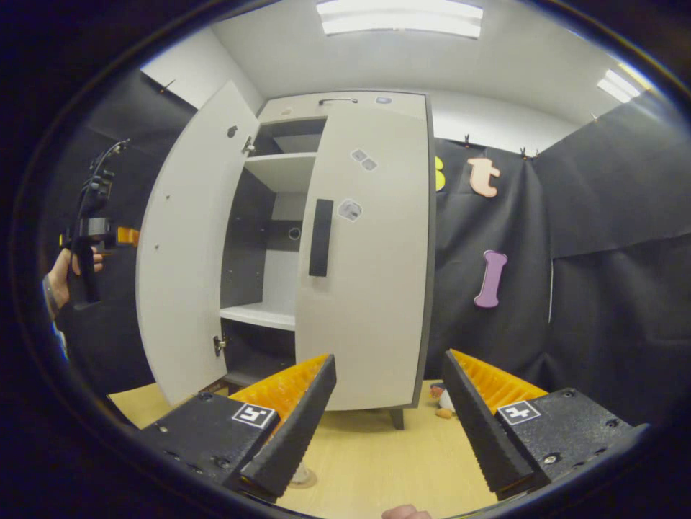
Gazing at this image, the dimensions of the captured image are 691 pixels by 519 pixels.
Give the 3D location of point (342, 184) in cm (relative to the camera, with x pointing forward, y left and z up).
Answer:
(46.0, 1.1, 17.6)

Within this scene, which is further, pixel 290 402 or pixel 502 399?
pixel 290 402

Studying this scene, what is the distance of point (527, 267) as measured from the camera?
34.70 inches

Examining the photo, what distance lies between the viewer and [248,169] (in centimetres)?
59.7

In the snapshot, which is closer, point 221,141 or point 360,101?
point 221,141

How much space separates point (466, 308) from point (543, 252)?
0.547 metres

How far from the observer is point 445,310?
972mm

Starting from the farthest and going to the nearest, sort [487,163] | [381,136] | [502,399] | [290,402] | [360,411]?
1. [487,163]
2. [360,411]
3. [381,136]
4. [290,402]
5. [502,399]

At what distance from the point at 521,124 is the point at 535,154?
34.9cm

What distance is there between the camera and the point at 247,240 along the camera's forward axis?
0.673m

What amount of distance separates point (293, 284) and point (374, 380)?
0.483m

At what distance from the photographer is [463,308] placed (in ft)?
3.128

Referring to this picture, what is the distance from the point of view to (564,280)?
0.728 m

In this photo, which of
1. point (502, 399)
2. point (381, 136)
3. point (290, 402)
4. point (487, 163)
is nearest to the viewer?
point (502, 399)

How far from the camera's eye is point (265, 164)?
0.574m

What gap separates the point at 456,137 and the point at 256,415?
1.534 metres

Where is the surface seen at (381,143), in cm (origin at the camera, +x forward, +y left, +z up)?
(47.5, -7.3, 30.8)

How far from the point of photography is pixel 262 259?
30.94 inches

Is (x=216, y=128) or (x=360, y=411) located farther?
(x=360, y=411)

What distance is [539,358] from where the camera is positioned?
0.777m

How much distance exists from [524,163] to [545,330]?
1095 millimetres

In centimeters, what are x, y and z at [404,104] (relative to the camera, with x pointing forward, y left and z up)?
(52.1, -14.8, 52.6)

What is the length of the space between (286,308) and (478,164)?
4.094 feet
